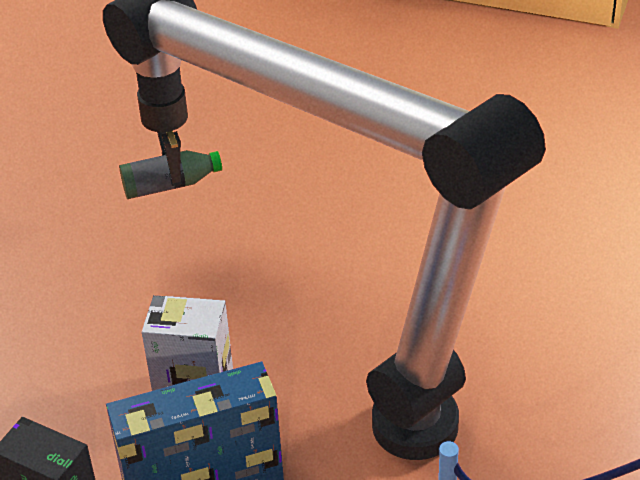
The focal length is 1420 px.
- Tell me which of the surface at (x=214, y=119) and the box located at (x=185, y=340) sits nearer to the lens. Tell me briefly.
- The box located at (x=185, y=340), it seems.
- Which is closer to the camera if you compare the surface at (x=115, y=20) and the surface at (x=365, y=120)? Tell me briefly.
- The surface at (x=365, y=120).
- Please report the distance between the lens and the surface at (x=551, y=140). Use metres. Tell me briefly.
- Its depth is about 2.32 meters.
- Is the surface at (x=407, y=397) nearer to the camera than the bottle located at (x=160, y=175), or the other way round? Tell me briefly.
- Closer: the surface at (x=407, y=397)
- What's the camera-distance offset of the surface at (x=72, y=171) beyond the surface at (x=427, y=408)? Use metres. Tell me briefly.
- The gap is 0.51 meters.
